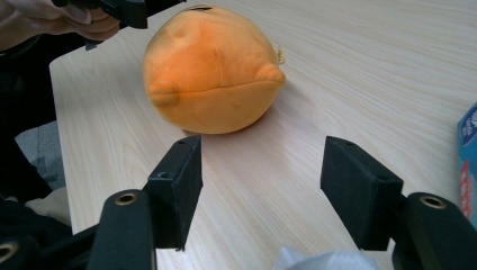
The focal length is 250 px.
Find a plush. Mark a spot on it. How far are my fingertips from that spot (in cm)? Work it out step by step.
Where the fingertips would meet: pixel (257, 149), depth ~ 11.2 cm
Plush: pixel (214, 78), depth ~ 18.6 cm
Forward = object depth - fingertip depth = 18.6 - 11.2 = 7.4 cm
Right of the fingertips ~ -2.7 cm
Down from the fingertips ~ -4.9 cm
Distance = sqrt(forward**2 + right**2 + down**2) = sqrt(7.4**2 + (-2.7)**2 + (-4.9)**2) = 9.3 cm
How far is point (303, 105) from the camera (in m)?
0.262
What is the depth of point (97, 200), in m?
0.232
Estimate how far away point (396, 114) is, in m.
0.229
